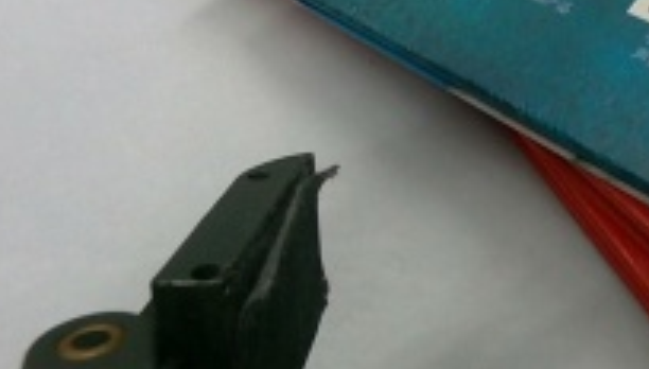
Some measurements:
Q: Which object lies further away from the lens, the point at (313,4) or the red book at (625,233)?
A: point at (313,4)
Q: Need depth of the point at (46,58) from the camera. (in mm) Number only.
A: 209
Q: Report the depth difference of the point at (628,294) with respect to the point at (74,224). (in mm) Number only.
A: -46
